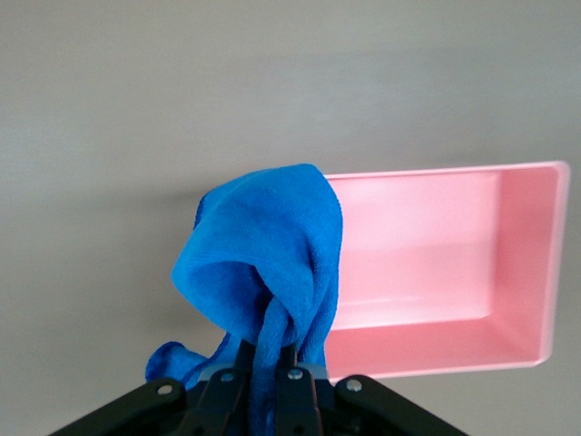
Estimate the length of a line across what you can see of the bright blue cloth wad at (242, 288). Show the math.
Actual size ≈ 6.9 cm
Edges: (173, 270), (334, 313)
Size in the image = sqrt((334 - 173)^2 + (313 - 270)^2) = 167 px
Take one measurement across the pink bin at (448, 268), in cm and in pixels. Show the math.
Actual size ≈ 25.2 cm
Edges: (441, 170), (453, 370)
Size in the image = sqrt((453 - 441)^2 + (370 - 170)^2) = 200 px
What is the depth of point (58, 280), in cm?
47.3
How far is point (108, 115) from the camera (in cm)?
43.2
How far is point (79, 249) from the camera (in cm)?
46.6
